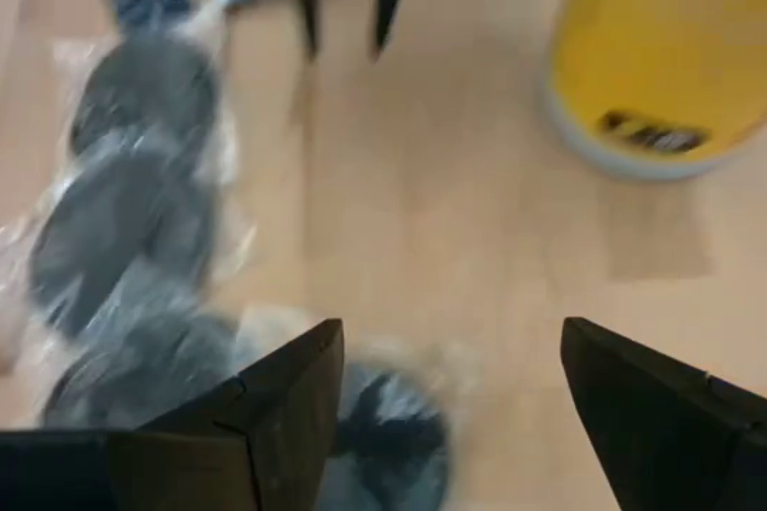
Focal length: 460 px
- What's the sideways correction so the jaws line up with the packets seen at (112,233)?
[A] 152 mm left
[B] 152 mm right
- [A]
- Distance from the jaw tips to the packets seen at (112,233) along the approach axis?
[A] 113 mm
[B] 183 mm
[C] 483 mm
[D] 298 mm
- [A]
